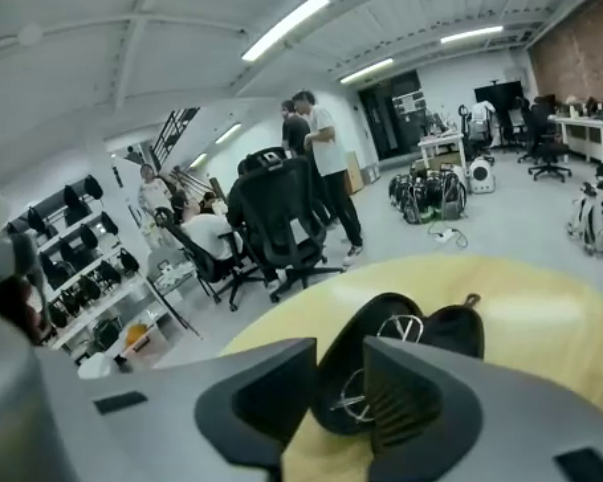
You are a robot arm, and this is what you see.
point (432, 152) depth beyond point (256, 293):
0.52 m
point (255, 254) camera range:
1.47 m
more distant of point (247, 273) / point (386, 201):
point (386, 201)
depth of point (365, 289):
0.31 m
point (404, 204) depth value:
1.88 m
